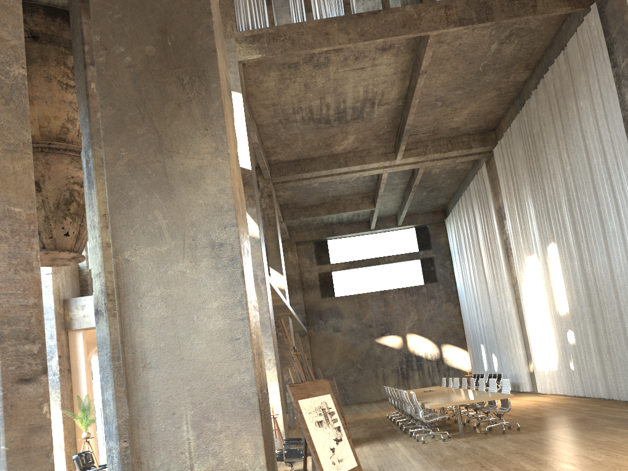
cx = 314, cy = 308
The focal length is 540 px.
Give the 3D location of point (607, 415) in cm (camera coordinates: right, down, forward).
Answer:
(604, 220, 1108)

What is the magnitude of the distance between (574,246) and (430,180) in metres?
10.4

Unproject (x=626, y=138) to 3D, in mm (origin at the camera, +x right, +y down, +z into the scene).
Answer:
(6464, -3518, 11149)

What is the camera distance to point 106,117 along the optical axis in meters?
4.70

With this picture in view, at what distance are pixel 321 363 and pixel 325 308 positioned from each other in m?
2.89

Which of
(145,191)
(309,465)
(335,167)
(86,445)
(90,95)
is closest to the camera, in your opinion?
(145,191)

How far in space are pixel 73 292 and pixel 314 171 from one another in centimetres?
982

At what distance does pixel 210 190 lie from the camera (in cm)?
458

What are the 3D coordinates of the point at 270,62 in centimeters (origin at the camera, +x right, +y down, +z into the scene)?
(-107, -607, 1328)

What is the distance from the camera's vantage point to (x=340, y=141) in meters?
18.4

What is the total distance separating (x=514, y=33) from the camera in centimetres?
1347

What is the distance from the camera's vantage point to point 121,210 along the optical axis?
4594 mm

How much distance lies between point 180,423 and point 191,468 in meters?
0.36

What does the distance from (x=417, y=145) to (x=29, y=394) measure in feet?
58.0

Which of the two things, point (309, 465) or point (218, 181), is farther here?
point (309, 465)

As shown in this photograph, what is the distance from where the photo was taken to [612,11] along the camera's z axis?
1124 centimetres

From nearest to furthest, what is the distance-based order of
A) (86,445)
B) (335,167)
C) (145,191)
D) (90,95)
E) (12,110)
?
(12,110) < (145,191) < (90,95) < (86,445) < (335,167)

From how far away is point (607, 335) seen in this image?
1304cm

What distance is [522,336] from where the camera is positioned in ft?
63.3

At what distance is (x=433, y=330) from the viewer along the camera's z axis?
1096 inches

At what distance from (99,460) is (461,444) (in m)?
43.0

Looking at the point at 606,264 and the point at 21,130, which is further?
the point at 606,264

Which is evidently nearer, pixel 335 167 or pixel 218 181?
pixel 218 181
